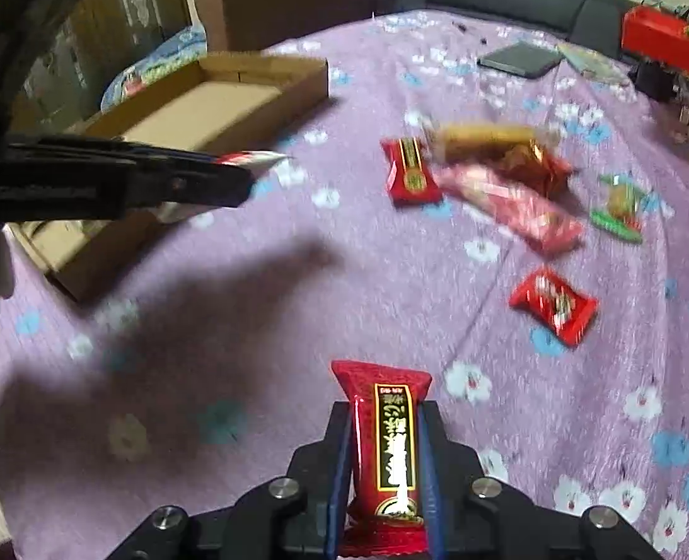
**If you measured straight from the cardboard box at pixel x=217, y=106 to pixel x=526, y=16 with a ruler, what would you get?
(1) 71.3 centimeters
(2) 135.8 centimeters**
(2)

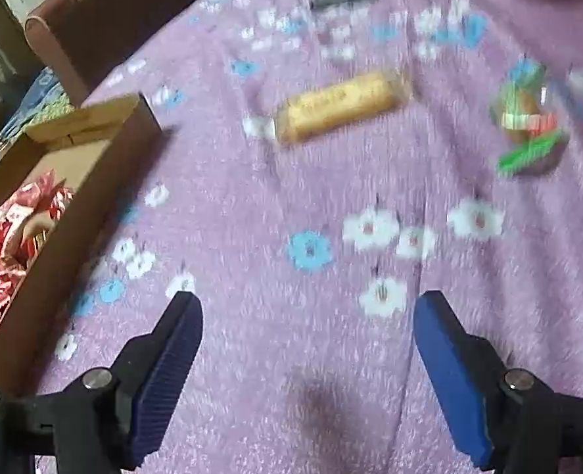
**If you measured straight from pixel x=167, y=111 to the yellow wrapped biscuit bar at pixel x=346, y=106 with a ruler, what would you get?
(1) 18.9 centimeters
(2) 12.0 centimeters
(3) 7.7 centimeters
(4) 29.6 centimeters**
(1)

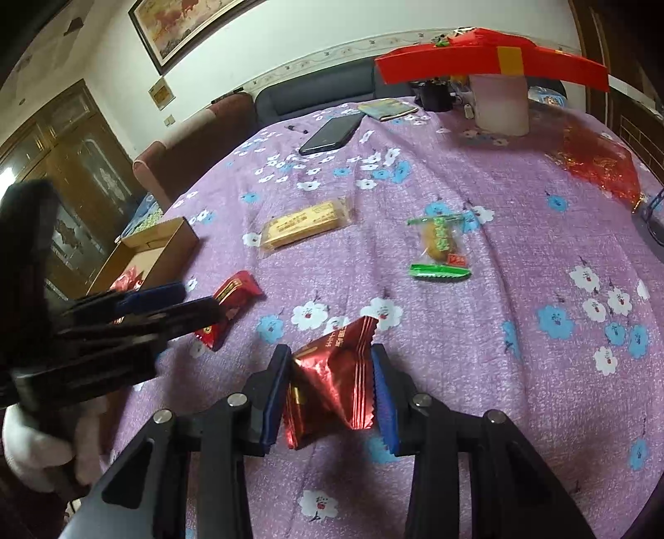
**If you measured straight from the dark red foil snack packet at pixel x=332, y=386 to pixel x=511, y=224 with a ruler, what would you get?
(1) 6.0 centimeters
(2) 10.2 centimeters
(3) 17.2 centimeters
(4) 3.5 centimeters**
(3)

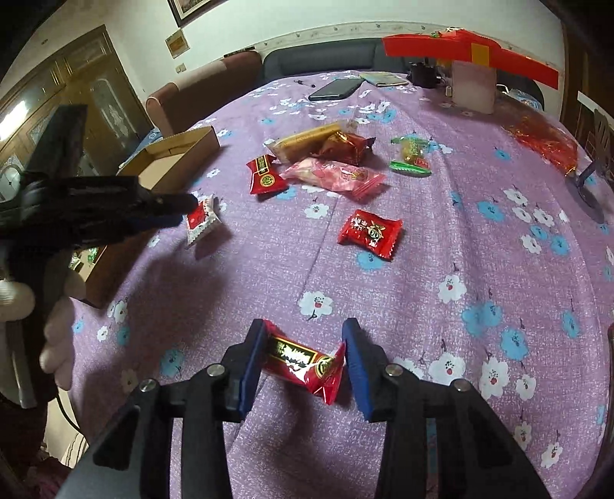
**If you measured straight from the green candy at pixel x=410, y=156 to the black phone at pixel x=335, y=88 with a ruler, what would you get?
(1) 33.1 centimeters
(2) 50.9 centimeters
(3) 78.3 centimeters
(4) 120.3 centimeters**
(1)

